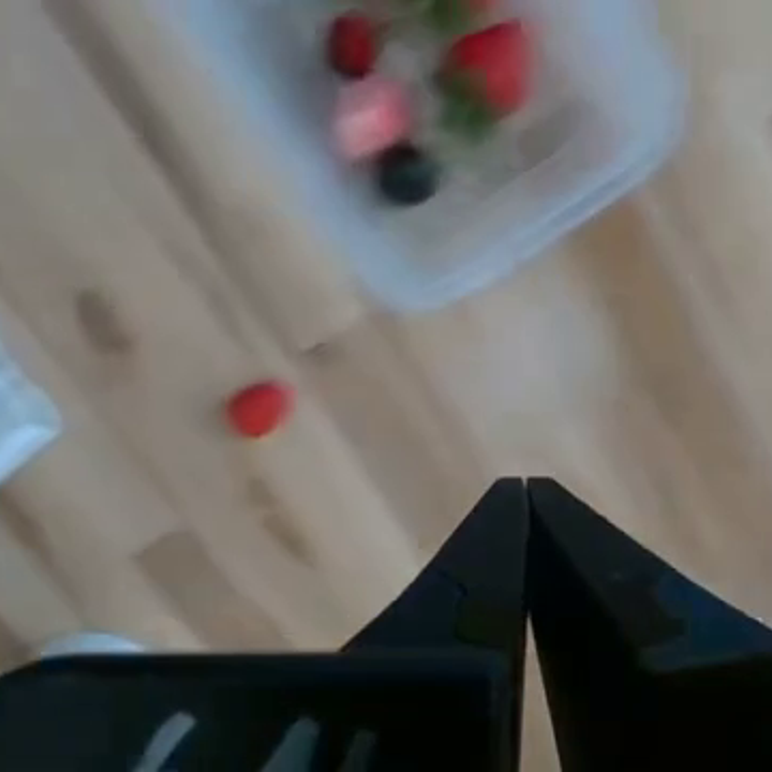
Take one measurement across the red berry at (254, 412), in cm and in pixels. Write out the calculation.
Physical size ≈ 2.9 cm
Opposite edges: (233, 425), (290, 391)
Size in the image = √((290 - 233)² + (425 - 391)²) = 66 px
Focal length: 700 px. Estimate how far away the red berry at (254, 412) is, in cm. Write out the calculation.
Distance = focal length × physical size / size in the image = 700 × 2.9 / 66 = 30.8 cm
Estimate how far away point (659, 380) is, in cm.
30.4
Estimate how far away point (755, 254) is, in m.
0.285
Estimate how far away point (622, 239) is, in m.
0.287
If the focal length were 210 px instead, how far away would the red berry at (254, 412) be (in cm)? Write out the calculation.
Distance = focal length × physical size / size in the image = 210 × 2.9 / 66 = 9.2 cm
